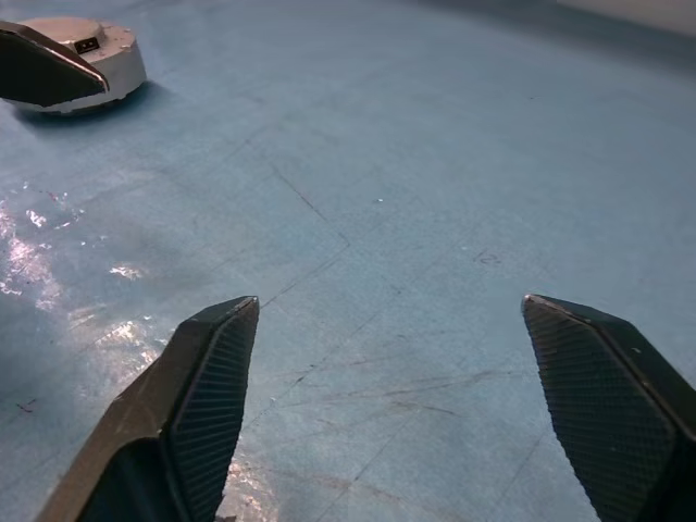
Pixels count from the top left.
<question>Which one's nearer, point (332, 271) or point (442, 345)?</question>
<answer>Point (442, 345).</answer>
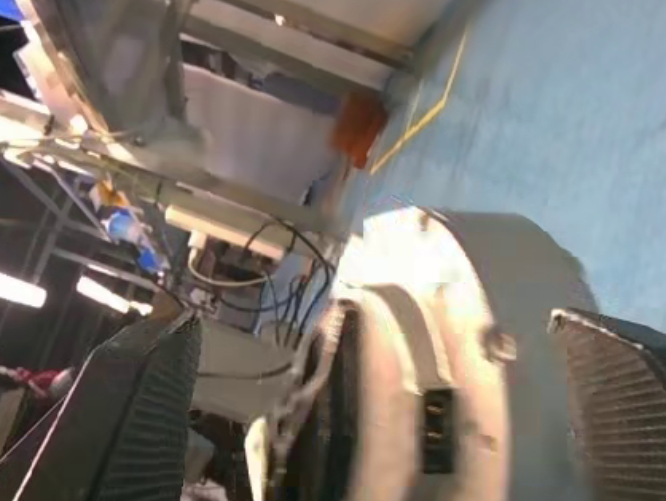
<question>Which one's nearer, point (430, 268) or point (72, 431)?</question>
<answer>Point (72, 431).</answer>
